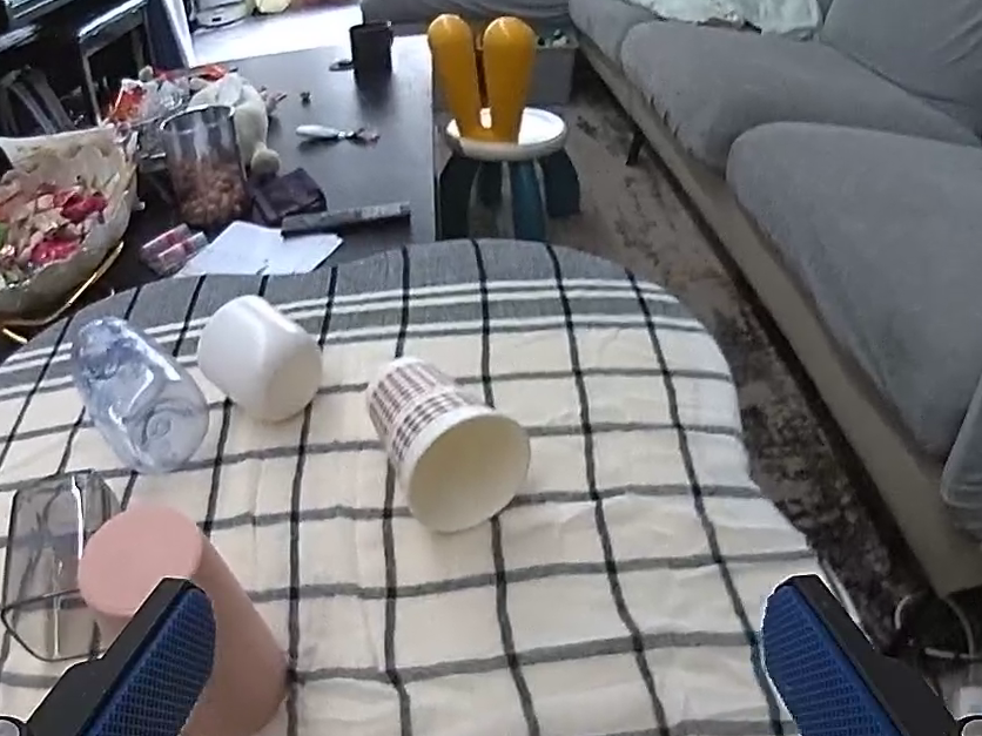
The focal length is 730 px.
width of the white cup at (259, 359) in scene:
8.6 cm
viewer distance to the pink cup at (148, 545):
26.5 cm
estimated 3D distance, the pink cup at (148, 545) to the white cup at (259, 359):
18.7 cm
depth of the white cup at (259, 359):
43.4 cm
